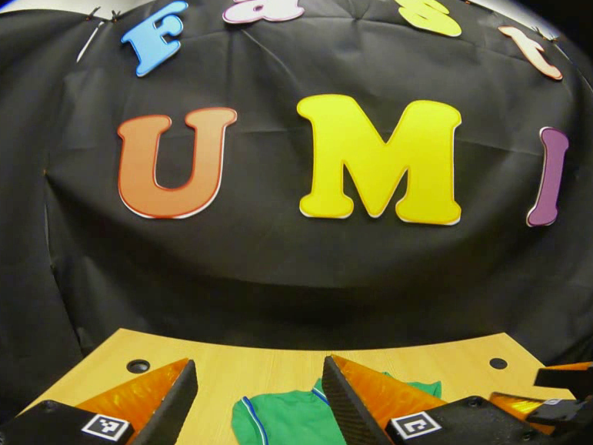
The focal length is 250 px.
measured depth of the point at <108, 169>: 18.0 in
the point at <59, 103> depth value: 14.9 in
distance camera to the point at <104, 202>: 18.3 in
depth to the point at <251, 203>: 19.1 in
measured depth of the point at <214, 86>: 18.0 in
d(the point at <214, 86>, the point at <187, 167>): 8.9 in
